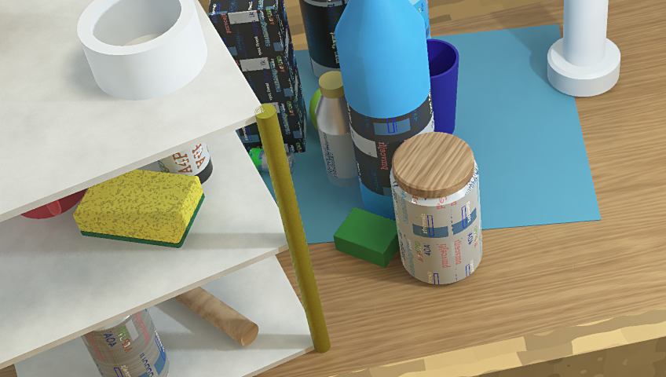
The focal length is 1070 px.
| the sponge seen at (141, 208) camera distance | 972 mm |
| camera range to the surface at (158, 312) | 1126 mm |
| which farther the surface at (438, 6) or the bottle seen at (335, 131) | The surface at (438, 6) |
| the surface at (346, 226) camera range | 1148 mm |
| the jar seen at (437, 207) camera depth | 1018 mm |
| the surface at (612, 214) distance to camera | 1145 mm |
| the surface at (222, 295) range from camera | 1129 mm |
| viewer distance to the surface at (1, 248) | 1001 mm |
